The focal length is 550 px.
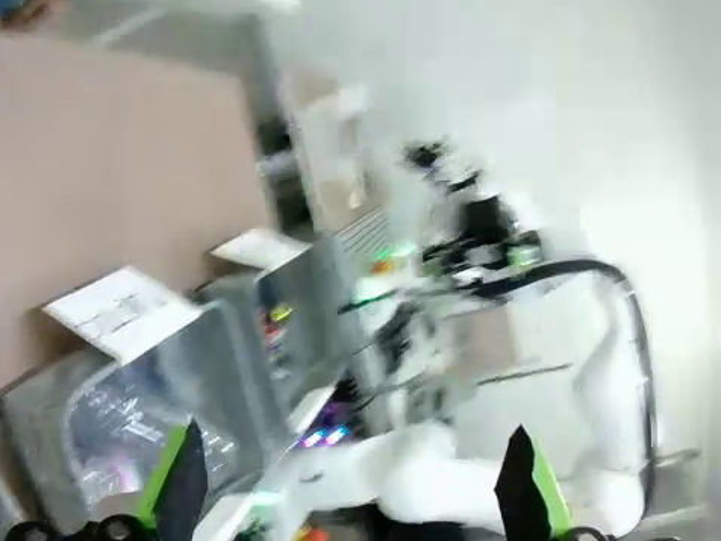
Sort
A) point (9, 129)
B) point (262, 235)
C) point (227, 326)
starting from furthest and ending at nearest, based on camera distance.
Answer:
point (262, 235) > point (227, 326) > point (9, 129)

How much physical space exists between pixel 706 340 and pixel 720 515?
130.8 centimetres

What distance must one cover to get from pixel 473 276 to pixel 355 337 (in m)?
1.395

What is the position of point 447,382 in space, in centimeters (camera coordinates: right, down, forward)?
(51.8, 65.1, 315.7)

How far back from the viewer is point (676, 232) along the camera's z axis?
3190mm

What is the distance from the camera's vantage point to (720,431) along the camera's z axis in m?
3.192

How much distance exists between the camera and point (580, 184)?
10.801ft

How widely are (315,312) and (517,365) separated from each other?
2.414 metres

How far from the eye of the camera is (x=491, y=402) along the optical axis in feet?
10.876

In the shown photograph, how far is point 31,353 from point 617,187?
11.370 feet

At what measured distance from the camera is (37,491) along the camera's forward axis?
356 mm

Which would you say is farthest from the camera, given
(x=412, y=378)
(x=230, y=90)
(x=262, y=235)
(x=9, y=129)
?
(x=412, y=378)

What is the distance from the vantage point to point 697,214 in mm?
3119

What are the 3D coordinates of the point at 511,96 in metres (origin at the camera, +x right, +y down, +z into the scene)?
(0.955, -1.097, 3.263)

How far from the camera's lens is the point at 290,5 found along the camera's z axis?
1.435 m

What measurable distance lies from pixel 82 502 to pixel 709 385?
411.1 centimetres

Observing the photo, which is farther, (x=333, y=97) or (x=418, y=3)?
(x=418, y=3)

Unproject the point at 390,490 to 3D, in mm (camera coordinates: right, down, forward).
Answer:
(53, 356, 846)

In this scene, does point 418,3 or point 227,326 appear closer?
point 227,326

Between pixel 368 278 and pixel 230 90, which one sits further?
pixel 368 278

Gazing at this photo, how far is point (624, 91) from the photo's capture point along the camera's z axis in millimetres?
3073

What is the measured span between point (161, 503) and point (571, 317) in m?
3.303

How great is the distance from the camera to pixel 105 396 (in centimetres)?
46.0
